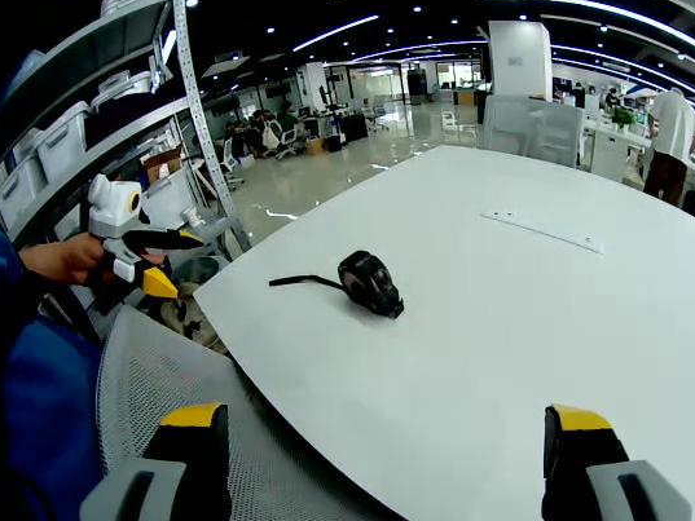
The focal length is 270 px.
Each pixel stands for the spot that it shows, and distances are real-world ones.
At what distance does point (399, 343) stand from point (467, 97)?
6.82 m

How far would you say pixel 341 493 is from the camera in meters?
0.23

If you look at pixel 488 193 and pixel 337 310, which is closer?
pixel 337 310

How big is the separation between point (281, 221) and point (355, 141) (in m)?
3.15

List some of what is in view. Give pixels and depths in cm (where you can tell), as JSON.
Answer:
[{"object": "tape measure", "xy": [374, 283], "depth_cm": 38.0}, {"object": "mesh chair seat", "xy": [240, 455]}]

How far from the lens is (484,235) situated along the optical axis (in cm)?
51.6

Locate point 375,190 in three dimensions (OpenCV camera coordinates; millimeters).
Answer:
(83, -213, 815)

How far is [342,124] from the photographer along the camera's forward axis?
196.97 inches

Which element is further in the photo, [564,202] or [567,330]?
[564,202]

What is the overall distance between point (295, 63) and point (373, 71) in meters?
1.99

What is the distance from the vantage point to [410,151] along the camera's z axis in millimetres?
3972

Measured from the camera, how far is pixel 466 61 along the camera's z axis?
15.890ft

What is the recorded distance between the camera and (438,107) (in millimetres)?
5710

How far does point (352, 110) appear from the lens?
5.33 meters

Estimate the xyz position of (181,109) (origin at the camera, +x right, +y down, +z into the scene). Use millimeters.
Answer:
(-641, -579, 787)

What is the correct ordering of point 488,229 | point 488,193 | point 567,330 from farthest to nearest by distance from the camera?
point 488,193 → point 488,229 → point 567,330

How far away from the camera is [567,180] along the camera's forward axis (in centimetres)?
67.8

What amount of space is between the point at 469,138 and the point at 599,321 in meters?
4.84
